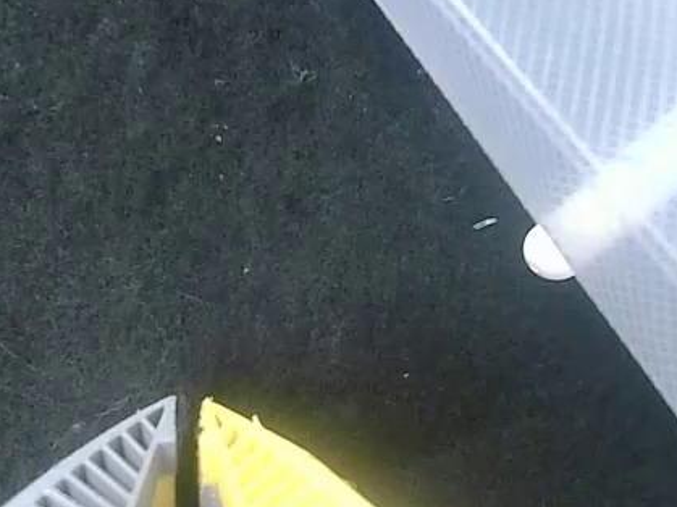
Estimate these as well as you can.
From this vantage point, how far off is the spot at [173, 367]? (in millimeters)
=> 132
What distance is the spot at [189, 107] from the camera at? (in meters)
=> 0.140
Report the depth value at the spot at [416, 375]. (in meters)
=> 0.136
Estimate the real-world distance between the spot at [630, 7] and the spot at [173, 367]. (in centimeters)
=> 10.4
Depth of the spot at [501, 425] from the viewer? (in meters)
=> 0.136
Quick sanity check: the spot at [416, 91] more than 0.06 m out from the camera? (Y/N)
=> Y.
